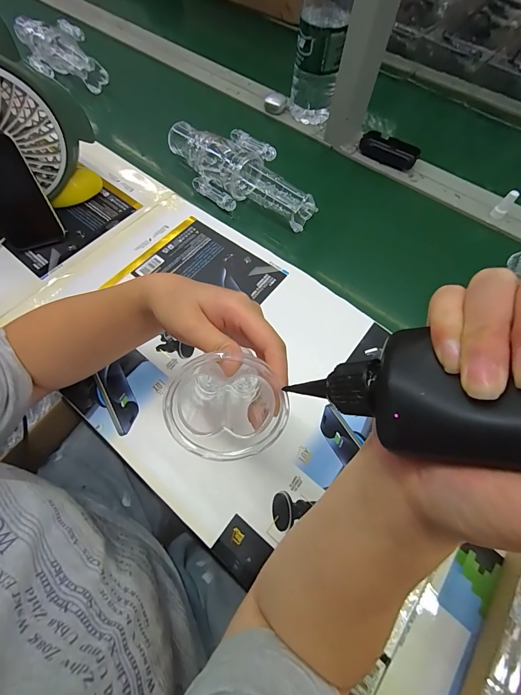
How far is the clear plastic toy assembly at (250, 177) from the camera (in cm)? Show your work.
Edges: (168, 132), (304, 224)
Actual size ≈ 27.8 cm
Size in pixels = √((304 − 168)² + (224 − 132)²) = 164 px
Focal length ≈ 330 px
Distance = focal length × actual size / size in pixels = 330 × 27.8 / 164 = 55.9 cm
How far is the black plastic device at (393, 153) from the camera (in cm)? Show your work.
Edges: (359, 140), (415, 162)
Actual size ≈ 11.7 cm
Size in pixels = √((415 − 359)² + (162 − 140)²) = 60 px
Distance = focal length × actual size / size in pixels = 330 × 11.7 / 60 = 64.3 cm
